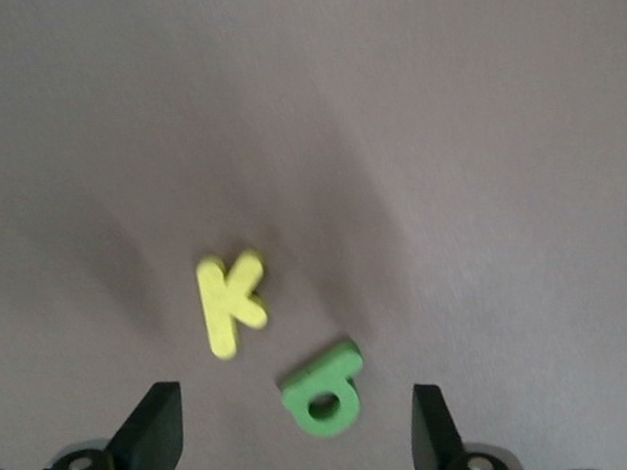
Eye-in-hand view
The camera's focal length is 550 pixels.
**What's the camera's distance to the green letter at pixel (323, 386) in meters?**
Around 0.194 m

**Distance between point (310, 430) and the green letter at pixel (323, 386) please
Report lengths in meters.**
Around 0.018 m

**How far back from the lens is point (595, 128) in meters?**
Around 0.182 m

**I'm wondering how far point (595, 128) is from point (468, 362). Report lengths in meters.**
Around 0.093 m

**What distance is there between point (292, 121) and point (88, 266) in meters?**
Around 0.086 m

